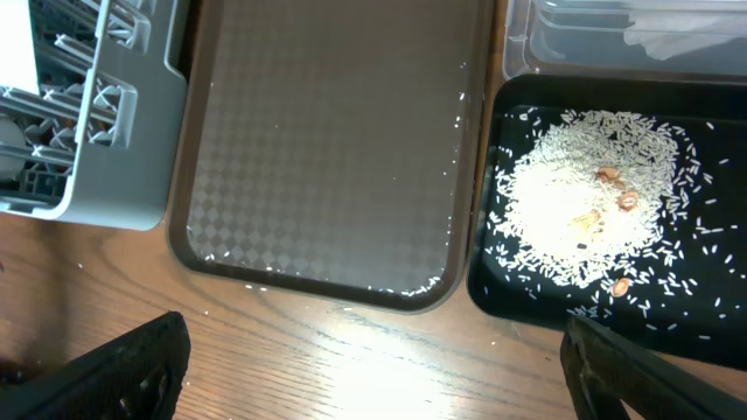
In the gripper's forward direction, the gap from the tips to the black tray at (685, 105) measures 21.7 cm.
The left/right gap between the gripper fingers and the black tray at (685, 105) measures 23.4 cm right.
